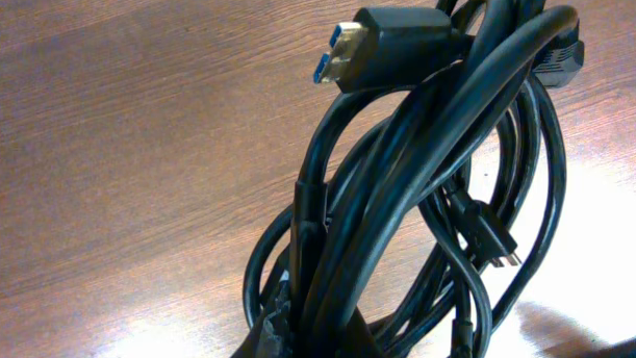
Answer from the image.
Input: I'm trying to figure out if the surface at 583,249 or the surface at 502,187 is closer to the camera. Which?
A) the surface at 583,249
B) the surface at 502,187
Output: B) the surface at 502,187
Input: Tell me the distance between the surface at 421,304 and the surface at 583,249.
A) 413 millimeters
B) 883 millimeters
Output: A) 413 millimeters
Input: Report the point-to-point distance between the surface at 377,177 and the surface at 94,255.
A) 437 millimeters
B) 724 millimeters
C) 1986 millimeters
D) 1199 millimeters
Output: A) 437 millimeters
